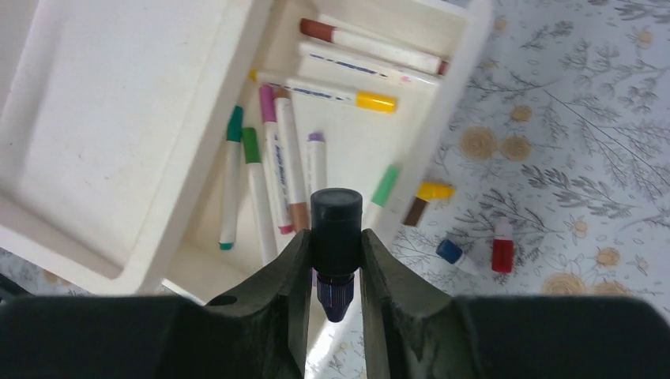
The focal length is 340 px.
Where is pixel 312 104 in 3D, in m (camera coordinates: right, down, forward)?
(-0.021, -0.073, 0.279)

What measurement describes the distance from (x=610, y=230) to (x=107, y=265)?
0.448m

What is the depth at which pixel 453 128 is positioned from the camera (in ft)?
1.305

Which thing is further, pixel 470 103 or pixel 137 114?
pixel 470 103

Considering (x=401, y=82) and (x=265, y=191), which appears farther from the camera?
(x=265, y=191)

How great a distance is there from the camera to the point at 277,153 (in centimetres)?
27.8

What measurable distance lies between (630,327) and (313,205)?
107mm

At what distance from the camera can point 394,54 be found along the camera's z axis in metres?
0.258

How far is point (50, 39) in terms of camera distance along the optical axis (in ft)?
0.811

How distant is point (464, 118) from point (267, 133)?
9.35 inches

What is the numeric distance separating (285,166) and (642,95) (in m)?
0.365

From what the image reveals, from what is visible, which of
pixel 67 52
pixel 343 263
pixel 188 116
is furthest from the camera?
pixel 67 52

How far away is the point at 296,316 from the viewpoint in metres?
0.089

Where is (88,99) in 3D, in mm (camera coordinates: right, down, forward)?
(-176, -66, 238)

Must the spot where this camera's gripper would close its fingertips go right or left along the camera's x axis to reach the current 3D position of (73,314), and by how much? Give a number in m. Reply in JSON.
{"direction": "left", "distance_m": 0.025}

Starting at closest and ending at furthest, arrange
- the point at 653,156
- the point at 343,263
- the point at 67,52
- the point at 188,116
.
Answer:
1. the point at 343,263
2. the point at 188,116
3. the point at 67,52
4. the point at 653,156

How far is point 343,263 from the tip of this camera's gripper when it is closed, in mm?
18

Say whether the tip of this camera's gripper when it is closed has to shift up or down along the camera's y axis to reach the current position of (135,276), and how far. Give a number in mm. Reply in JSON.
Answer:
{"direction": "down", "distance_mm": 35}

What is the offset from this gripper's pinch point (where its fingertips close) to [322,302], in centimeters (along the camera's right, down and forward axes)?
(-0.6, 2.8, -0.4)

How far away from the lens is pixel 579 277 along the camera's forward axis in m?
0.352

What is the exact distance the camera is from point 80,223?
0.776 ft

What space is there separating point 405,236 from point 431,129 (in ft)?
0.755

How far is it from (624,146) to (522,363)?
42.4 cm

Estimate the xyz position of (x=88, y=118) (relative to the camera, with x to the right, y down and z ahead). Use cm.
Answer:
(-17.6, -5.3, 23.8)

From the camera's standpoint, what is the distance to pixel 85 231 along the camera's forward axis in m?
0.234

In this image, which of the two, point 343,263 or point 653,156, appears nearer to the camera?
point 343,263

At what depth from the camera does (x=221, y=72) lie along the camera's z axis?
204 mm
